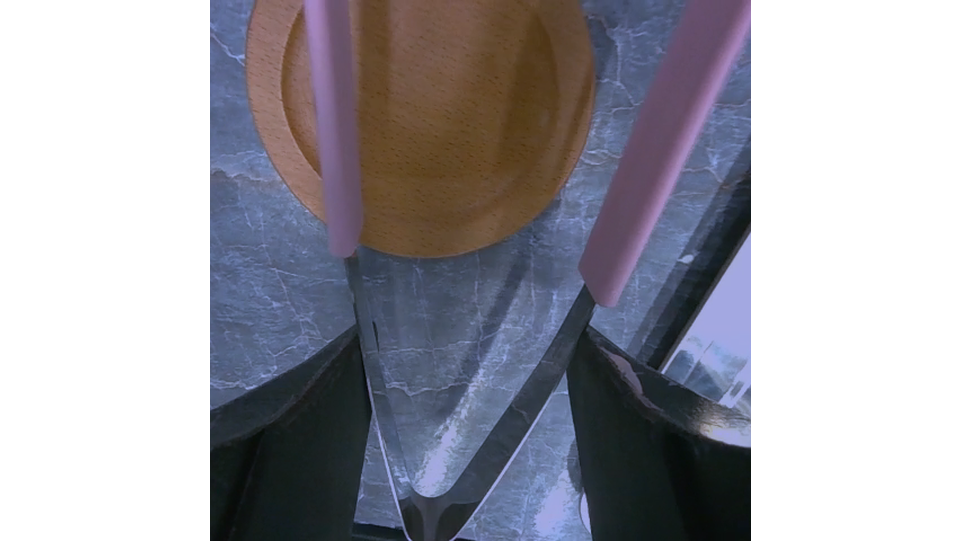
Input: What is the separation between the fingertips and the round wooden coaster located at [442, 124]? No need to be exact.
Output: about 6 cm
